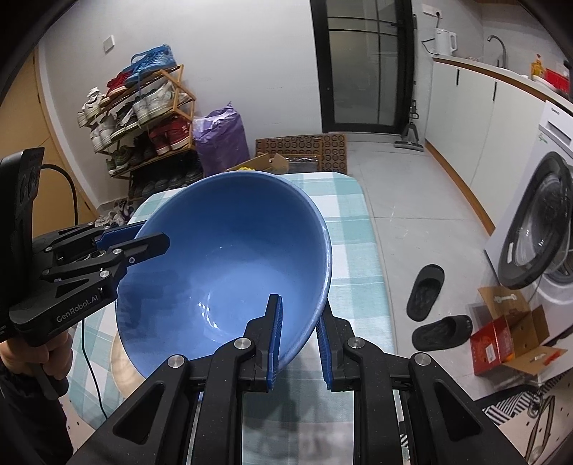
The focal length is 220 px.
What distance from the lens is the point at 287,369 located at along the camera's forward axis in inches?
10.63

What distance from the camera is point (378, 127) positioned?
1590 millimetres

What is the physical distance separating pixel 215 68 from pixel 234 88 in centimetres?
16.4

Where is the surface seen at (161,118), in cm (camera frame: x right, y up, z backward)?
(-66.5, 63.2, -79.1)

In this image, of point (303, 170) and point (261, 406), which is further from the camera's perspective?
point (303, 170)

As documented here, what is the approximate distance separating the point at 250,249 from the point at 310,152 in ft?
3.412

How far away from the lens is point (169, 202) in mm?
174

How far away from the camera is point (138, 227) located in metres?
0.164

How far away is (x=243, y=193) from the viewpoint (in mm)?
181

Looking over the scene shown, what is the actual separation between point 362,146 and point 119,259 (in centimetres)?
185.5

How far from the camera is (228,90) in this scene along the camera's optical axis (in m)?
0.880

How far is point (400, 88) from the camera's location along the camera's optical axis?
127.8cm

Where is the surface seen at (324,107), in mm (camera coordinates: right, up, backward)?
(224, 1126, -1508)

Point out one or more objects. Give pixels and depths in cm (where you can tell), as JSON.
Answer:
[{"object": "shoe rack", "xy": [140, 118], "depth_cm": 70.4}, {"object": "purple bag", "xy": [222, 140], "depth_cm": 84.0}, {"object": "cardboard box", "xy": [509, 336]}, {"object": "large blue bowl", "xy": [222, 258], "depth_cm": 20.7}, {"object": "beige plate", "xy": [124, 361]}, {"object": "green-checked table", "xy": [351, 250], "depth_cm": 39.1}]

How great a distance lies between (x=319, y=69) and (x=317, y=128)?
2.363 feet

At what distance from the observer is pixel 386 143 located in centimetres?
165.2

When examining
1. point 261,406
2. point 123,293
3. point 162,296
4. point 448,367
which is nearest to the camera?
point 123,293

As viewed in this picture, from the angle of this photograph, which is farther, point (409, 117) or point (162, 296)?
point (409, 117)
